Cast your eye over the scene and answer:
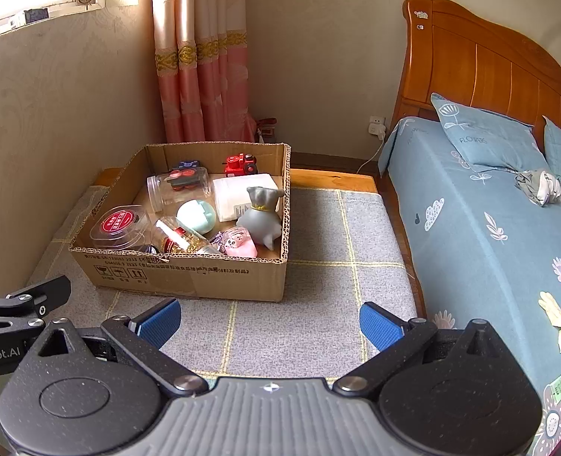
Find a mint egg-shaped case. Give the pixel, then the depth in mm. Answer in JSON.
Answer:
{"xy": [196, 214], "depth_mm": 352}

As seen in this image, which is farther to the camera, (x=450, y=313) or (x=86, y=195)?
(x=450, y=313)

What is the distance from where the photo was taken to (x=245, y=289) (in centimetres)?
29.2

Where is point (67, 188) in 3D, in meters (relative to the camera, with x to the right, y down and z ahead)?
(-0.395, -0.078, 0.404)

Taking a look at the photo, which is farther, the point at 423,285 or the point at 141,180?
the point at 423,285

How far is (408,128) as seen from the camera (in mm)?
1051

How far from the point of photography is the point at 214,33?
0.655 metres

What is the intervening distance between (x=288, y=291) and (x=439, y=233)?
0.666m

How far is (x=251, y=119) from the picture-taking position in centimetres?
125.8

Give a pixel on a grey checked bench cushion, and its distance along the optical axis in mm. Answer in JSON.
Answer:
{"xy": [318, 281], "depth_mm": 343}

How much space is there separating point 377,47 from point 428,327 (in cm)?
140.9

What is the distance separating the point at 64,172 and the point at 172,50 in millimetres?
410

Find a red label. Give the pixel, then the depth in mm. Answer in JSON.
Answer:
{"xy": [119, 224], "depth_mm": 303}

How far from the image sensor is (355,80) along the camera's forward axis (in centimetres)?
121.3

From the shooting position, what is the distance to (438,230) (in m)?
0.782

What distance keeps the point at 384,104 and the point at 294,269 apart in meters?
1.277

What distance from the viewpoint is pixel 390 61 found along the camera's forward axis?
1.116 m

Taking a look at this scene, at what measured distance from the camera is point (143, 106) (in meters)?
0.647

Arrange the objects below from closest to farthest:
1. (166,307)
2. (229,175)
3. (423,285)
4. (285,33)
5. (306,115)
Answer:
(166,307) → (229,175) → (423,285) → (285,33) → (306,115)

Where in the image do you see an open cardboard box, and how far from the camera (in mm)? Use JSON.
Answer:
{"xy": [191, 276], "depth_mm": 278}

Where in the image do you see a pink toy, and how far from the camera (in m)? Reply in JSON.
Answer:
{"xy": [239, 243], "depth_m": 0.318}

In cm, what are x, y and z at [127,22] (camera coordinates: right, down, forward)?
(-36.3, -50.6, 46.0)

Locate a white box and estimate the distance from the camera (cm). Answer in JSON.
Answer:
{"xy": [239, 198], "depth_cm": 36.2}
